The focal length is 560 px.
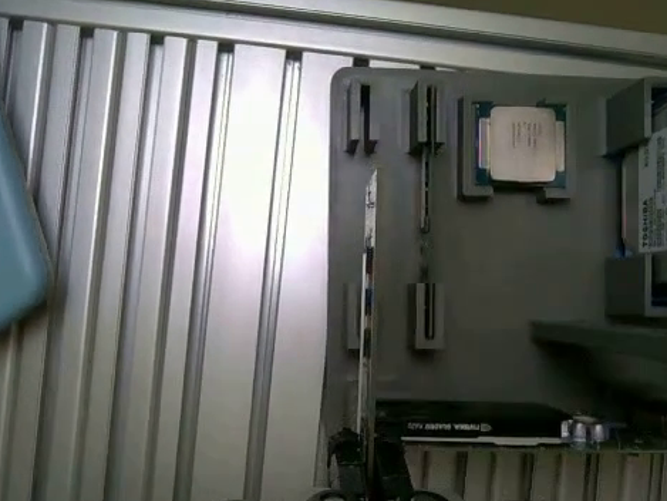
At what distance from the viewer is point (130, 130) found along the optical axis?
319mm

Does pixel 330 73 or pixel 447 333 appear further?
pixel 330 73

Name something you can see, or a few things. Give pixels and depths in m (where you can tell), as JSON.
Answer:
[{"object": "graphics card", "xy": [492, 424], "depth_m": 0.240}, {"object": "ram", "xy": [369, 299]}, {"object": "silver processor", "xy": [521, 147], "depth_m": 0.315}]

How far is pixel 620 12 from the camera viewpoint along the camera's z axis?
1262 millimetres

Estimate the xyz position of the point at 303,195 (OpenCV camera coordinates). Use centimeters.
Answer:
(-1.7, -3.1, 32.3)

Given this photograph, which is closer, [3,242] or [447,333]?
[3,242]

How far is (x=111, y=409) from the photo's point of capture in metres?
0.303

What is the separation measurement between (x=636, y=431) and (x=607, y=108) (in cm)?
18.3

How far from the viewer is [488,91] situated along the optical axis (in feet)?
1.084

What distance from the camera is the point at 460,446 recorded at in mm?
238

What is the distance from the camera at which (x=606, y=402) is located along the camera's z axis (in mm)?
316

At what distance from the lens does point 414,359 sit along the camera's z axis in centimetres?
30.8

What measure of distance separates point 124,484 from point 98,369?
66 mm

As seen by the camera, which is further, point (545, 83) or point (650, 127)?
point (545, 83)

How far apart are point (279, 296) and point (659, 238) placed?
0.200m

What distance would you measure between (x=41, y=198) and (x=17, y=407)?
0.117 metres

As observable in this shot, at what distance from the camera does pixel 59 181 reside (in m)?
0.312

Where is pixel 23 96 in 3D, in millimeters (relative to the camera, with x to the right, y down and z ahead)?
(-175, -87, 316)
